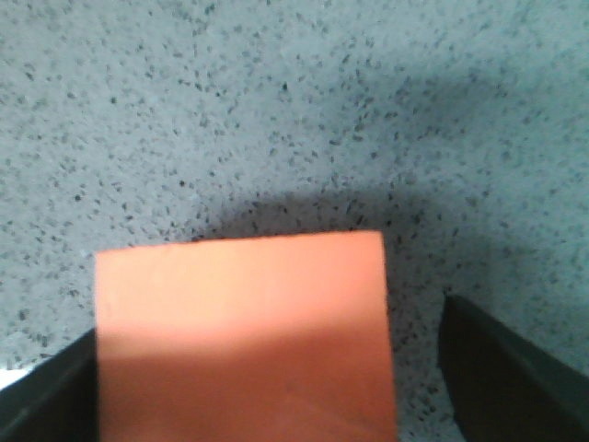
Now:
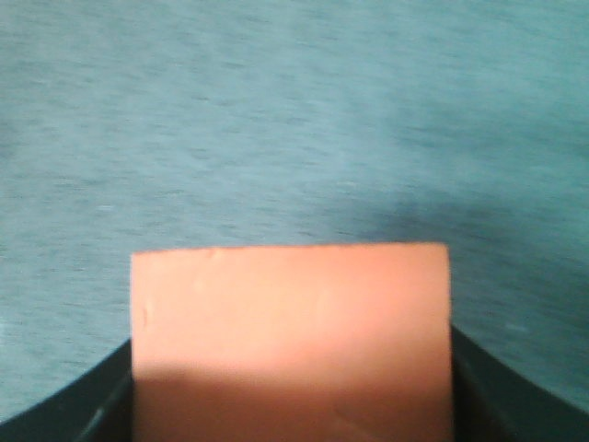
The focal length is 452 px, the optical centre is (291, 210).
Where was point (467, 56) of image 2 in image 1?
out of view
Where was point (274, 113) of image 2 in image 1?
out of view
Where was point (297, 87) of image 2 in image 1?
out of view
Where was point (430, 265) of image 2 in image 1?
moved
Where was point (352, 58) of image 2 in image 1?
out of view
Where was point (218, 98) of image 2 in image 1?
out of view
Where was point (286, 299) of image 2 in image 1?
moved
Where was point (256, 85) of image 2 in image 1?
out of view
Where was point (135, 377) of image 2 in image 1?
on the gripper
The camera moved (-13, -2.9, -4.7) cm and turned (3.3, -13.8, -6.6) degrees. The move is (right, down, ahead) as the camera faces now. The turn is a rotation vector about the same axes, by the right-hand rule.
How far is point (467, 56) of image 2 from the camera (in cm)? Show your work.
Same point in image 1: out of view, so can't triangulate
Estimated depth ≈ 23.8 cm
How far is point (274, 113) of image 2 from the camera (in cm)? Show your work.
Same point in image 1: out of view, so can't triangulate
Estimated depth ≈ 25.4 cm
